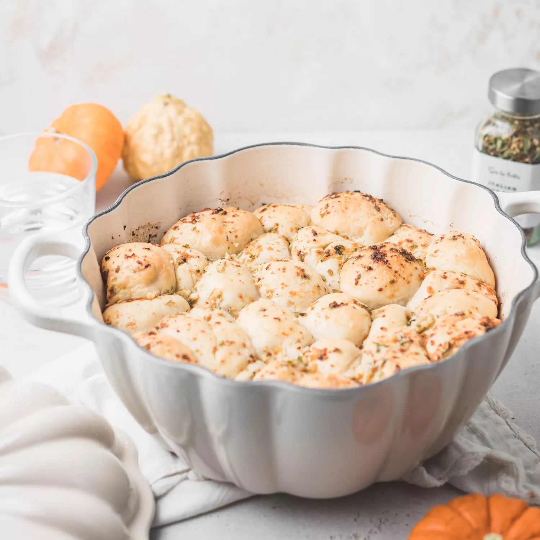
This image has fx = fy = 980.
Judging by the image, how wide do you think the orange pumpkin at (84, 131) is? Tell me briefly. In reality, the orange pumpkin at (84, 131) is 3.4 in wide.
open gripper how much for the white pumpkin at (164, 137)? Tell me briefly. The white pumpkin at (164, 137) measures 3.0 in across.
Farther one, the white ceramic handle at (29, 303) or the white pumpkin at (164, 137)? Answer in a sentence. Comparing the white ceramic handle at (29, 303) with the white pumpkin at (164, 137), the object at greater depth is the white pumpkin.
